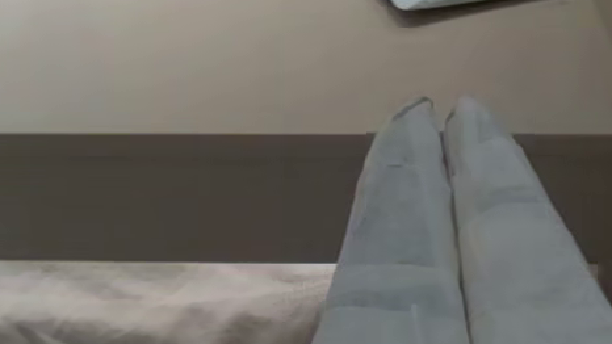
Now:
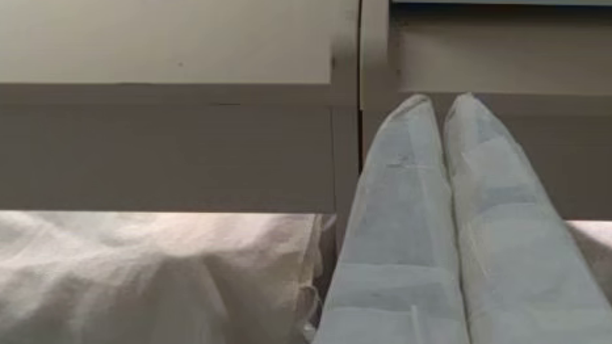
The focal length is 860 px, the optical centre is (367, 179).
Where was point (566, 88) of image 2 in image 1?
out of view
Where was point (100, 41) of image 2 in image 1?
[373, 85]
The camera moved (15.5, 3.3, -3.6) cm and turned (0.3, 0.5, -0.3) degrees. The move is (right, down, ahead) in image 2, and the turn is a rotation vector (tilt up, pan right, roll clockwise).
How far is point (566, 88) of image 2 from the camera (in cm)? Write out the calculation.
In image 1: out of view, so can't triangulate
Depth by eye ≈ 46.9 cm
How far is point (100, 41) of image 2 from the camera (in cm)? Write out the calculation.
In image 1: (373, 85)
Lens distortion: small
Corrected for the turn = (373, 85) rotated by (-0.3, -0.5, 0.3) degrees = (366, 90)
Shift in x = 366 − 100 = 266 px
Pixels from centre = 366 − 367 = -1 px
Depth = (focal length × move right − pixels from centre × move ahead) ÷ shift = (860 × 15.5 − (-1) × (-3.6)) ÷ 266 = (13330 − 3.6) ÷ 266 = 13326.4 ÷ 266 = 50.1 cm
